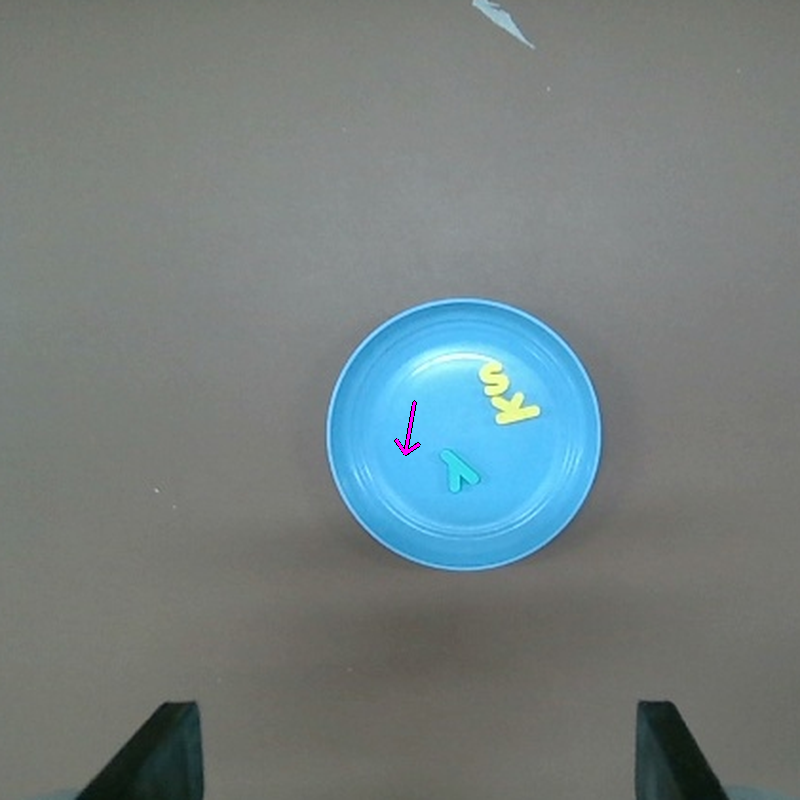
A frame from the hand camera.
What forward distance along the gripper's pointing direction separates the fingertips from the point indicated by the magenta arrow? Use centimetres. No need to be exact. 38
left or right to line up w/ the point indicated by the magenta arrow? left
